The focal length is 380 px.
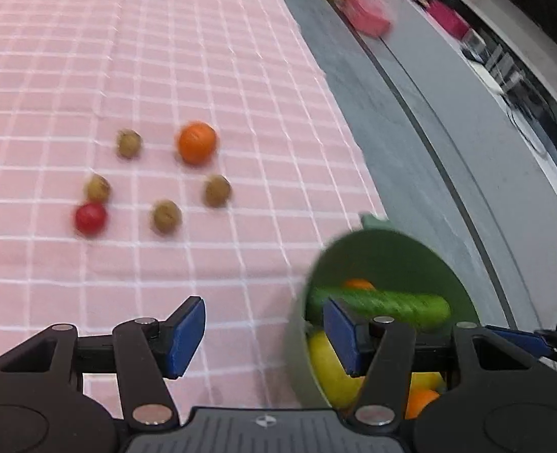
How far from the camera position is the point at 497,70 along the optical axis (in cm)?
150.7

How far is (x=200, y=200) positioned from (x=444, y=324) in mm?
270

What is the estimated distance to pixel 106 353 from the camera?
0.09 metres

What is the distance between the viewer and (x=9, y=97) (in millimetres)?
326

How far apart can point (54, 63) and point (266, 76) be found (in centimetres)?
30.2

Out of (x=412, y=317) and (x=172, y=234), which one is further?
(x=172, y=234)

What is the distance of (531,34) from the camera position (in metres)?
1.34

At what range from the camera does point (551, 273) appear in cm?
116.7

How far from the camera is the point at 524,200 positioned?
1.28 metres

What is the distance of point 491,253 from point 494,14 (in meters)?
1.27

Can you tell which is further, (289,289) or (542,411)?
(289,289)

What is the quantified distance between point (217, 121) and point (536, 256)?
4.488 ft

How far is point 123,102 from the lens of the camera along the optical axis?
39.0cm

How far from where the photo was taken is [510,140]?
1.33 metres

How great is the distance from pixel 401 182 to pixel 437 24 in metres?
1.15

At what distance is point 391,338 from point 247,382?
22.6cm

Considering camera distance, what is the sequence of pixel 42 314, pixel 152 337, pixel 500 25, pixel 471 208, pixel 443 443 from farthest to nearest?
pixel 500 25 → pixel 471 208 → pixel 42 314 → pixel 152 337 → pixel 443 443

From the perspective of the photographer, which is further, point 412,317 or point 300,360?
point 412,317

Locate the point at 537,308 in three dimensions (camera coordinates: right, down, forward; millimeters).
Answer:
(1019, 326, 1208)

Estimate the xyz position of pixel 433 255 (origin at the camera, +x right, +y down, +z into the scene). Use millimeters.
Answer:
(149, 28, 341)

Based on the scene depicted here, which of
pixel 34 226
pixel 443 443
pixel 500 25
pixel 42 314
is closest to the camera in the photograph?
pixel 443 443

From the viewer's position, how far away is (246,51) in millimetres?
550

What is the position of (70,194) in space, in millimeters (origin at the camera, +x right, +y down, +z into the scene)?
(-188, -28, 307)
